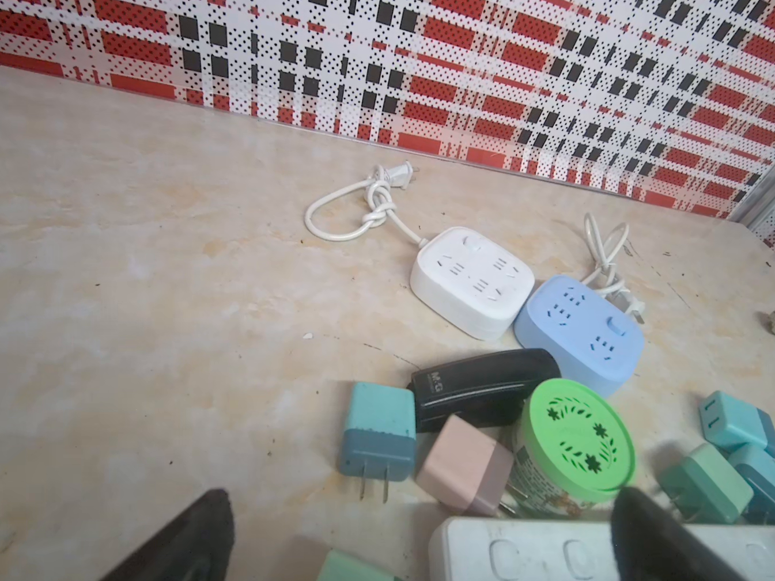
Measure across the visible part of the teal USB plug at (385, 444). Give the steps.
Physical size ≈ 4.0 cm
Edges: (343, 437), (415, 449)
Size in the image = sqrt((415 - 343)^2 + (449 - 437)^2) = 73 px
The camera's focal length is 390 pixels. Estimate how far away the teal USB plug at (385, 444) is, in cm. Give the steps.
Distance from the camera = focal length * physical size / size in the image = 390 * 4.0 / 73 = 21.4 cm
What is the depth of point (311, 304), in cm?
30.4
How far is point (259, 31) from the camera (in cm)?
46.9
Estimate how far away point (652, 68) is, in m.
0.59
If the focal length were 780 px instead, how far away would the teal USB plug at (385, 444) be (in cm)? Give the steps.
Distance from the camera = focal length * physical size / size in the image = 780 * 4.0 / 73 = 42.7 cm
